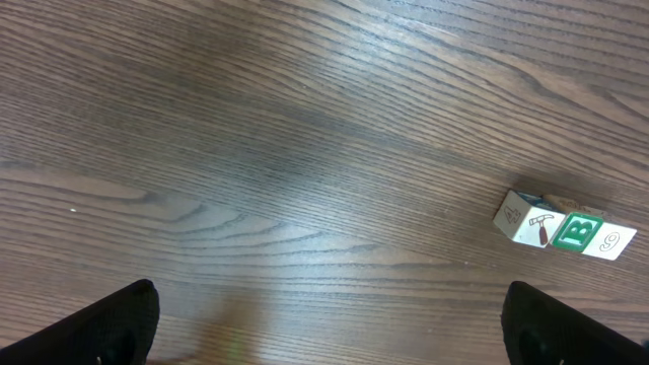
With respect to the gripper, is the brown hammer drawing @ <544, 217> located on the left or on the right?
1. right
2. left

1

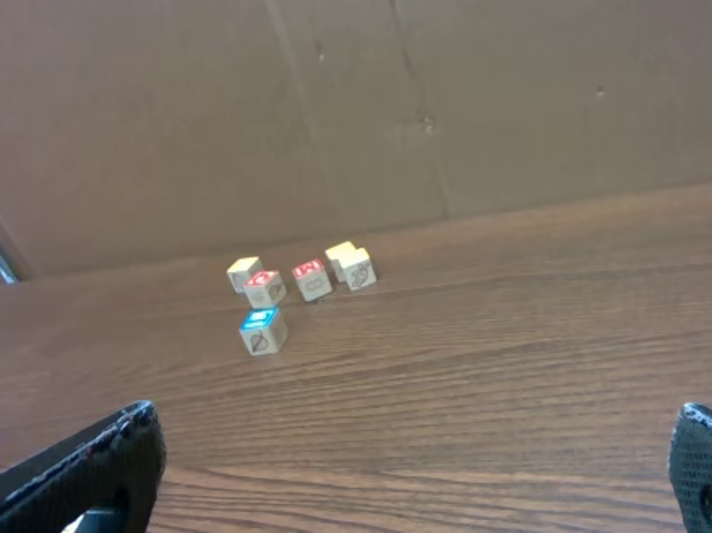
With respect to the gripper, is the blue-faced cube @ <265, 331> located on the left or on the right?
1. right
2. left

2

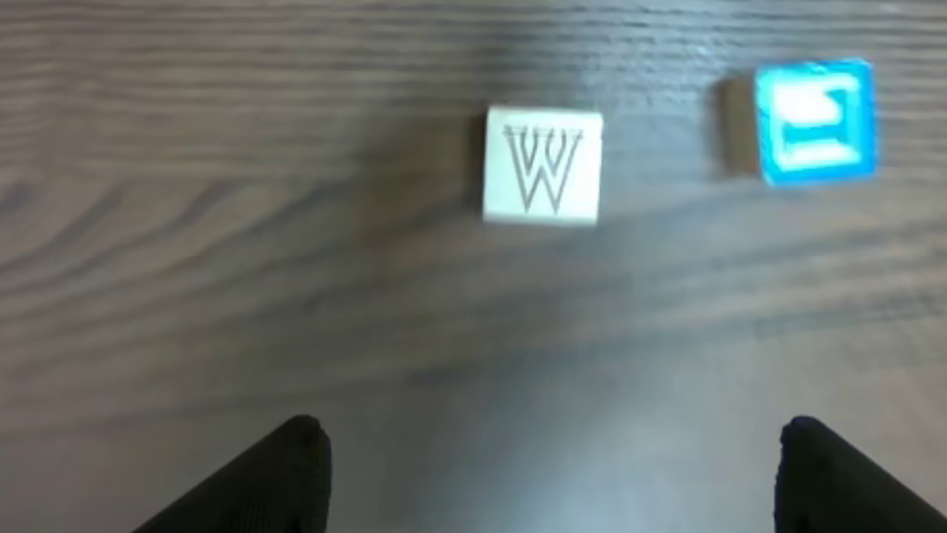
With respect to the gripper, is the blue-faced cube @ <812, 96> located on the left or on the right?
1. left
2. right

2

